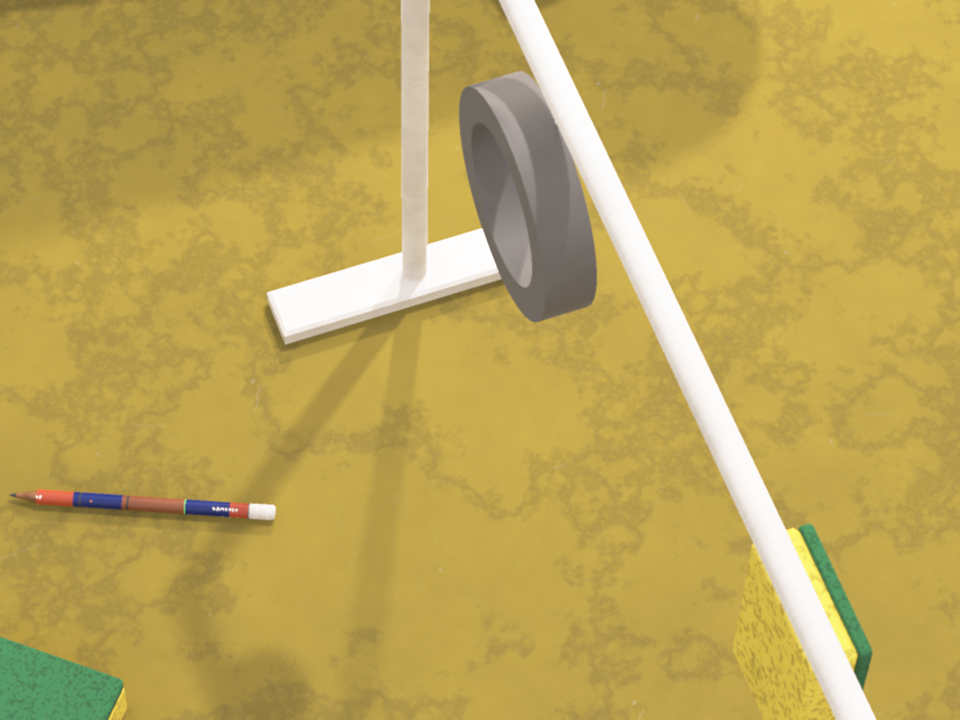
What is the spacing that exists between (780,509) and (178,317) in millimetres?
344

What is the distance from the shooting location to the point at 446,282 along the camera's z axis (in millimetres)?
1873

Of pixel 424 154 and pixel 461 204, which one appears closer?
pixel 424 154

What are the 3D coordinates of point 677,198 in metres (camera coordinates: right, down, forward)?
(0.111, -0.090, 1.919)

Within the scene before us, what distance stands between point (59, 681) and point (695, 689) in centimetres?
32.4

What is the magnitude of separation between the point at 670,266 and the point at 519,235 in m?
0.358

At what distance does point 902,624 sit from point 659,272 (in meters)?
0.445

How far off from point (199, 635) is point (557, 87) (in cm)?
45.1

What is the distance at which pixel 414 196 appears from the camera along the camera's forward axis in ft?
5.915

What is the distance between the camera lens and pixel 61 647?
1.765 metres

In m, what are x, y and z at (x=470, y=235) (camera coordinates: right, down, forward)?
(-0.005, -0.069, 1.889)

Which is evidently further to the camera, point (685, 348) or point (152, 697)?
point (152, 697)

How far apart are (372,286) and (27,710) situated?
31.5 cm

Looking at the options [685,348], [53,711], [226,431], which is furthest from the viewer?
[226,431]

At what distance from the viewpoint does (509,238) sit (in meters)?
1.547

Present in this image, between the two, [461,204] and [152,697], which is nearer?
[152,697]

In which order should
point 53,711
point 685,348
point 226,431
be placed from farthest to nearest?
1. point 226,431
2. point 53,711
3. point 685,348

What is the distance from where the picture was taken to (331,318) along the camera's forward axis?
1.860 meters

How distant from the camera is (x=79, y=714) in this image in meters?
1.712

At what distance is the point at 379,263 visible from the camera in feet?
6.162

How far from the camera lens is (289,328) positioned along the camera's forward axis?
1855mm

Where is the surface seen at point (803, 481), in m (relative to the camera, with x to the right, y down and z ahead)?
(0.172, 0.065, 1.825)

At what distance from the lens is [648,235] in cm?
190.6
